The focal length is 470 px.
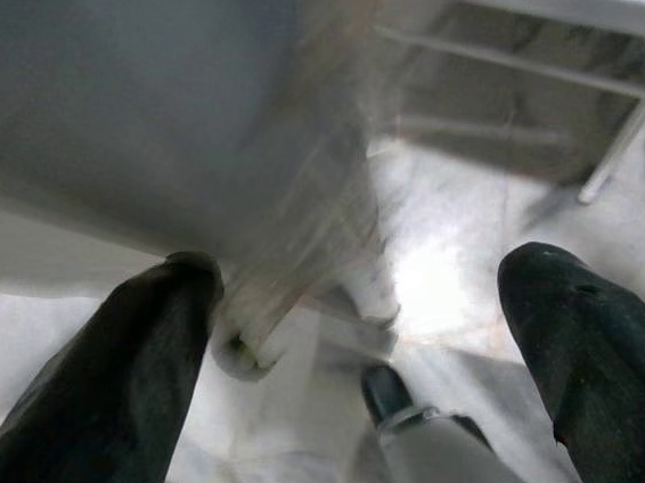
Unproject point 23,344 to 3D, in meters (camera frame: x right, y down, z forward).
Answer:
(-0.506, 0.175, 0.791)

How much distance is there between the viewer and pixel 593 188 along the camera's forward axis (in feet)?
2.198

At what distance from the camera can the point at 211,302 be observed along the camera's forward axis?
9.8 cm

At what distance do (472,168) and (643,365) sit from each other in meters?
0.698

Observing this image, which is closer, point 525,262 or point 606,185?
point 525,262

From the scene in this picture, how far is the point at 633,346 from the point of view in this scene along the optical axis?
0.062 metres

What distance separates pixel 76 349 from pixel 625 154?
0.806 meters

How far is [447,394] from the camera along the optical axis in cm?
66.3

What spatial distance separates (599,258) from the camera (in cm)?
66.6

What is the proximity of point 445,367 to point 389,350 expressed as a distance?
3.31 inches

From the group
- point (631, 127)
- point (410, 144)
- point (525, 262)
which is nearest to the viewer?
point (525, 262)

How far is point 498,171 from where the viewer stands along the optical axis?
71.1 centimetres

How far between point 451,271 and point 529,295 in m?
0.627

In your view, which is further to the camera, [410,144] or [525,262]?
[410,144]

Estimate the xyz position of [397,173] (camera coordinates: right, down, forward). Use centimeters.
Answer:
(11.9, -10.8, 73.9)

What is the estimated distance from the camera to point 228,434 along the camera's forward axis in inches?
27.72

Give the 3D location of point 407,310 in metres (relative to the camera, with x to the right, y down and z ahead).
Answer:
(0.127, 0.104, 0.694)

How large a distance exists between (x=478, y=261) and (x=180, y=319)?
26.04 inches

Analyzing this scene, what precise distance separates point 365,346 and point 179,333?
0.637 metres

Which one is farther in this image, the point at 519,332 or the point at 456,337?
the point at 456,337

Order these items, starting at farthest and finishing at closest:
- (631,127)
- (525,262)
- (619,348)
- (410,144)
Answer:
1. (410,144)
2. (631,127)
3. (525,262)
4. (619,348)

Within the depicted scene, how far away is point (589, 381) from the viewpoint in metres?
0.069

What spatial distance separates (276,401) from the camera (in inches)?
27.60
